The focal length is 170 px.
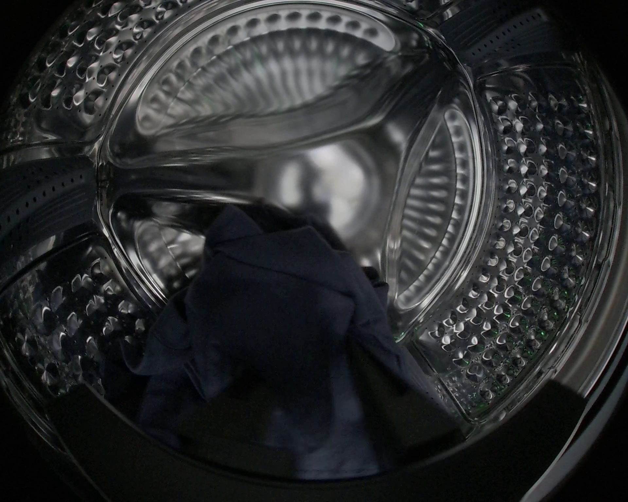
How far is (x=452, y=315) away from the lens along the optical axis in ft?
0.659

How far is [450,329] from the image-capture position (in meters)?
0.195

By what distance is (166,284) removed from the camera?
0.149 m

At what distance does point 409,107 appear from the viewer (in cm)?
10.2
